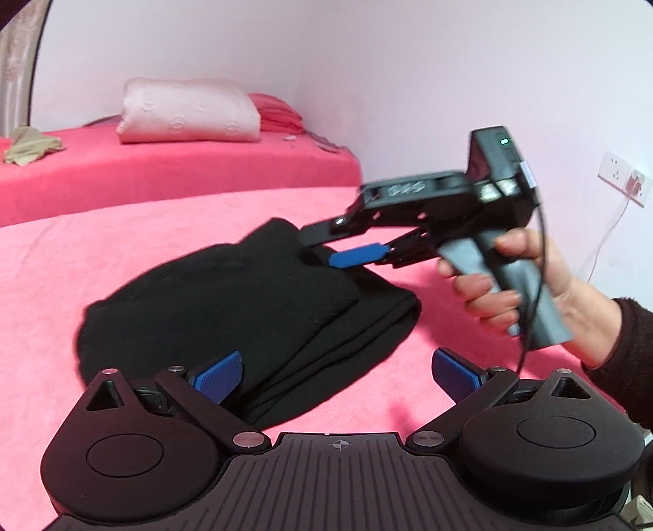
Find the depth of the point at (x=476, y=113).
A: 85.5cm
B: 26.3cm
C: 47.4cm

A: 85.5cm

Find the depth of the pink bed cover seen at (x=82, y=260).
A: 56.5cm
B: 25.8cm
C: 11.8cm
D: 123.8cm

B: 25.8cm

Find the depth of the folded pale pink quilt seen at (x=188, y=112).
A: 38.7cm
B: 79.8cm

B: 79.8cm

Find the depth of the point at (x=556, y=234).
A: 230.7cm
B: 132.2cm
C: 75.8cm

C: 75.8cm

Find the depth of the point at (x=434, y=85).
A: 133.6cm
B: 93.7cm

B: 93.7cm

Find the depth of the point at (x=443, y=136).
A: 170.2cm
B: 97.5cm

B: 97.5cm

